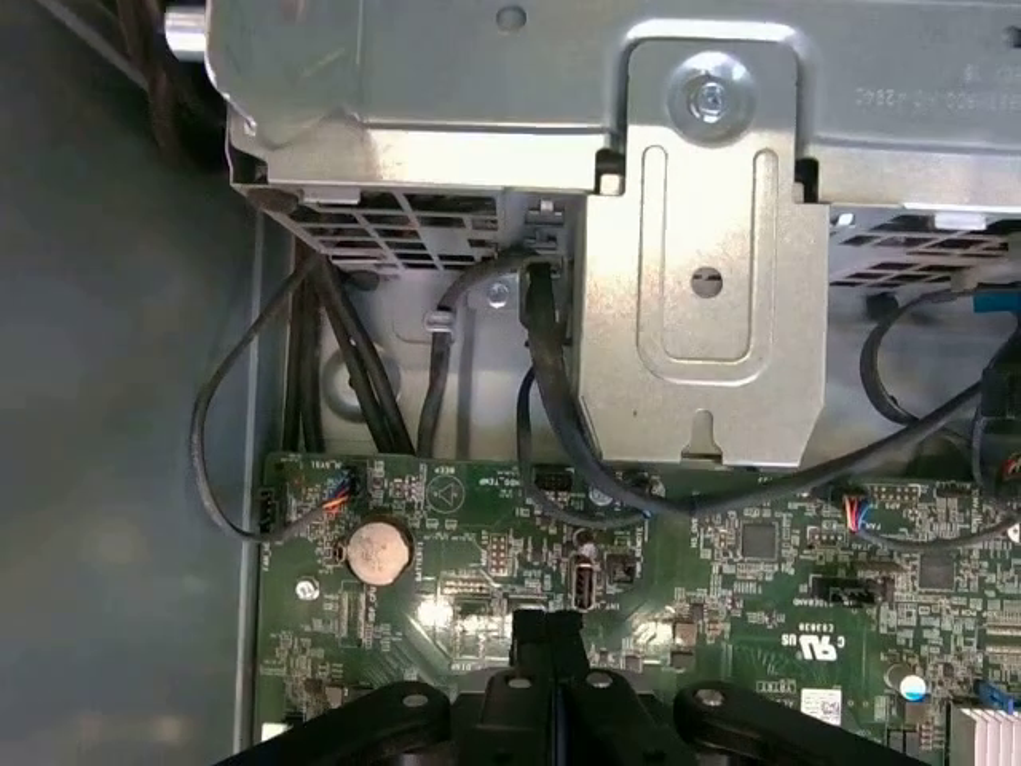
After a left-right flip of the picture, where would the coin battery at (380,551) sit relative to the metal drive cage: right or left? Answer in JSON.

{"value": "right"}

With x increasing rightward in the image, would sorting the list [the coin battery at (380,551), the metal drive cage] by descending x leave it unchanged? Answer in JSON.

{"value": "no"}

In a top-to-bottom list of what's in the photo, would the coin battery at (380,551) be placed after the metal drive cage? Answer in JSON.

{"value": "yes"}

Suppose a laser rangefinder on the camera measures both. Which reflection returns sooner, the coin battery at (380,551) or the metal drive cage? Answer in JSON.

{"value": "the metal drive cage"}

